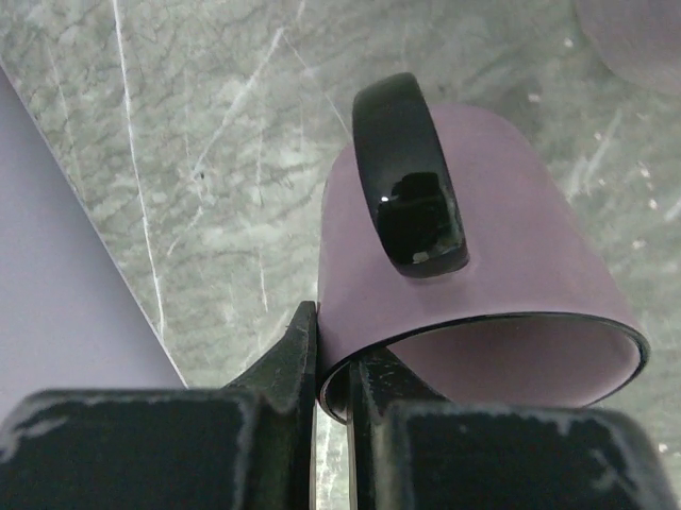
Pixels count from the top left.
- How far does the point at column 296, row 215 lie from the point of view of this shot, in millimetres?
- I'd estimate 229 millimetres.
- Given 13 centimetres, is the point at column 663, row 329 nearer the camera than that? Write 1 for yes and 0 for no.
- 0
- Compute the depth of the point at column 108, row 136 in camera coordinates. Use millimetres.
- Roughly 232 millimetres.
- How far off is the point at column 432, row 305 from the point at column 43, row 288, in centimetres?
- I get 26.9 centimetres.
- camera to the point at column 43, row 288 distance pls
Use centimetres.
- The point at column 43, row 288 sits about 26.2 centimetres away.
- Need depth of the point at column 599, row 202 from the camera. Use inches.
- Its depth is about 7.6 inches.
